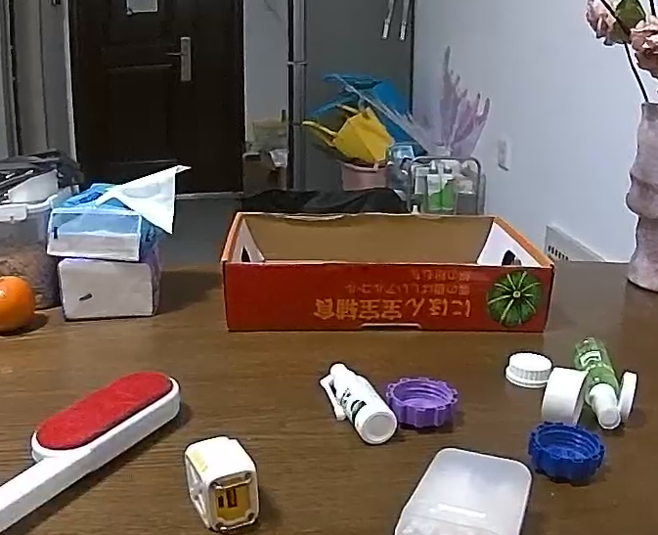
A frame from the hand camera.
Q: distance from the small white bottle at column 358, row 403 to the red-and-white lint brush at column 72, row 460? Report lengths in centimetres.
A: 20.7 cm
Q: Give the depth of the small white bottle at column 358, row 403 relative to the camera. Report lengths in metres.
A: 0.526 m
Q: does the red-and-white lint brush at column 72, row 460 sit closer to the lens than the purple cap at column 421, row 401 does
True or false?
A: true
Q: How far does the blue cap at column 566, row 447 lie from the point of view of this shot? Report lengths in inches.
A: 19.2 in
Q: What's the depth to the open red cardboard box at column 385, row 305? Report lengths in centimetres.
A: 71.9 cm
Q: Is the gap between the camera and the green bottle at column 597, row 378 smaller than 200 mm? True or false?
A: false
